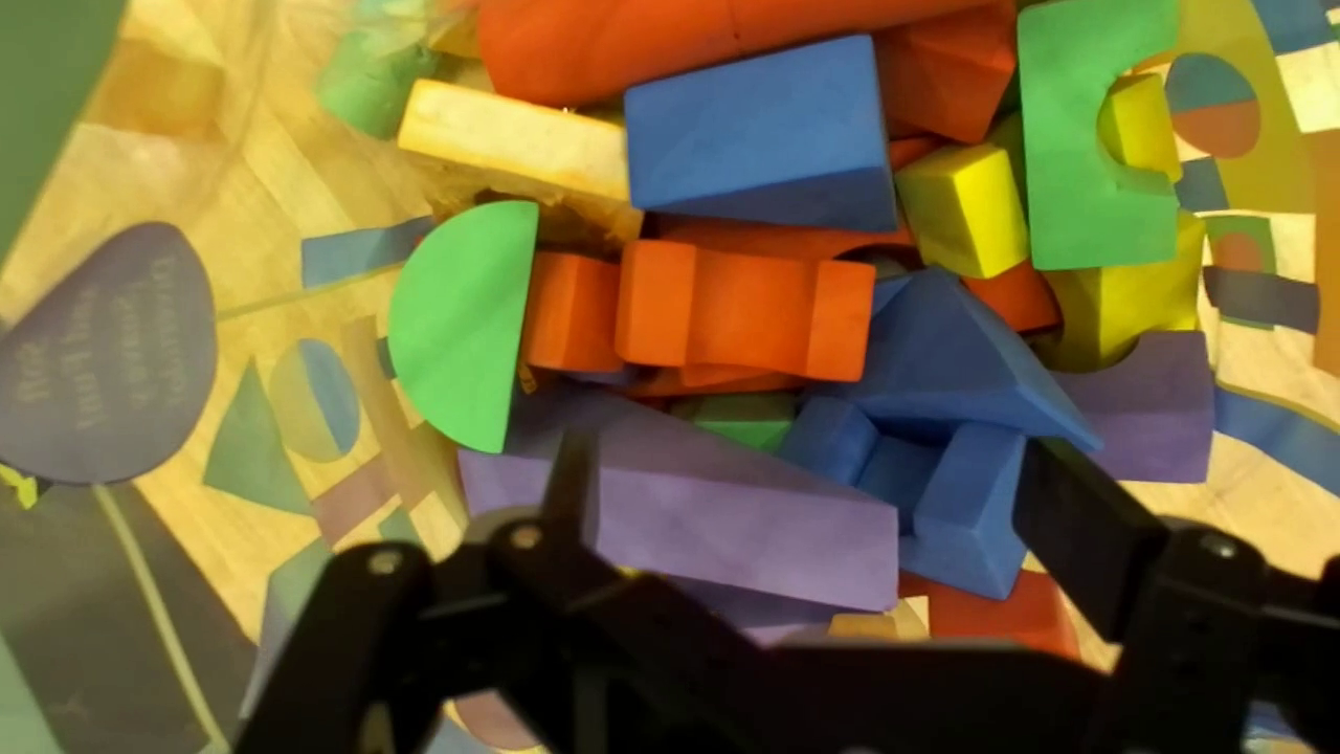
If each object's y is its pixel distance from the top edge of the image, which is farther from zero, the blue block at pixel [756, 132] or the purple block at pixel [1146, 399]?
The purple block.
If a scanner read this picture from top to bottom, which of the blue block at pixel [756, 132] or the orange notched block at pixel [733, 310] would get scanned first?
The blue block.
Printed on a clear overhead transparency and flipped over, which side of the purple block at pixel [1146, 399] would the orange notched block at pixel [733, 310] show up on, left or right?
Right.
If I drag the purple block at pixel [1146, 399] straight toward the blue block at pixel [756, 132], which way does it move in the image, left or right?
Left.
